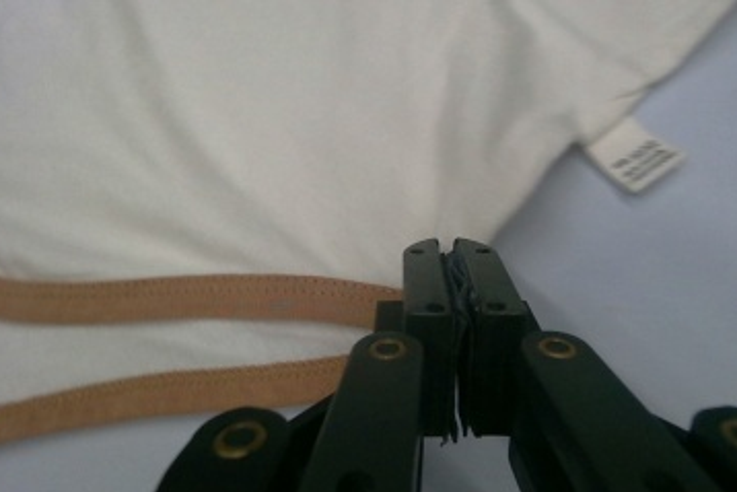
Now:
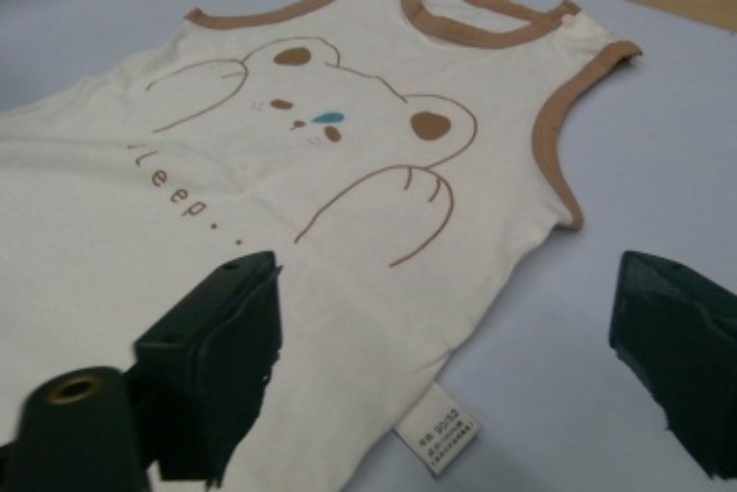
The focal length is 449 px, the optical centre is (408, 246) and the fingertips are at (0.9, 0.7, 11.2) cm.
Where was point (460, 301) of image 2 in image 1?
[664, 30]
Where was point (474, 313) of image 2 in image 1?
[682, 44]
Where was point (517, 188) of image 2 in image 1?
out of view
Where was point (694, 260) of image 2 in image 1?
out of view
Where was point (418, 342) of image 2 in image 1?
[612, 72]
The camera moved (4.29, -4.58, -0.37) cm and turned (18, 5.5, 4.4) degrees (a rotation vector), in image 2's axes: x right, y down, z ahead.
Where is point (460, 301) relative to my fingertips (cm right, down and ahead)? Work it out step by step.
In image 1: (664, 30)
Lens distortion: small
With the camera's turn undone = (664, 30) rotated by (-18, -5.5, -4.4) degrees = (579, 176)
Shift in y = 176 − 301 = -125 px
Pixels from centre = 176 − 246 = -70 px
Depth = (focal length × move down − pixels from centre × move ahead) / shift = (449 × (-4.58) − (-70) × (-0.37)) / (-125) = (-2056.42 − 25.9) / (-125) = -2082.32 / (-125) = 16.7 cm
Right of the camera = (x − centre x) × depth / focal length = (460 − 408) × 16.7 / 449 = 1.9 cm
Down from the camera = (y − centre y) × depth / focal length = (301 − 246) × 16.7 / 449 = 2.0 cm
From the fingertips = (right, down, depth) − fingertips = (1.9, 2.0, 16.7) − (0.9, 0.7, 11.2) = (1.0, 1.3, 5.5) cm
Is that point where the fingertips would close? no
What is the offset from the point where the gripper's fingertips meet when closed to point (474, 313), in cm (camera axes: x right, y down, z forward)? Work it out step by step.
In image 1: (682, 44)
Lens distortion: small
With the camera's turn undone = (682, 44) rotated by (-18, -5.5, -4.4) degrees = (597, 187)
Shift in y = 187 − 313 = -126 px
Pixels from centre = 187 − 246 = -59 px
Depth = (focal length × move down − pixels from centre × move ahead) / shift = (449 × (-4.58) − (-59) × (-0.37)) / (-126) = (-2056.42 − 21.83) / (-126) = -2078.25 / (-126) = 16.5 cm
Right of the camera = (x − centre x) × depth / focal length = (474 − 408) × 16.5 / 449 = 2.4 cm
Down from the camera = (y − centre y) × depth / focal length = (313 − 246) × 16.5 / 449 = 2.5 cm
From the fingertips = (right, down, depth) − fingertips = (2.4, 2.5, 16.5) − (0.9, 0.7, 11.2) = (1.5, 1.8, 5.3) cm
Is that point where the fingertips would close? no
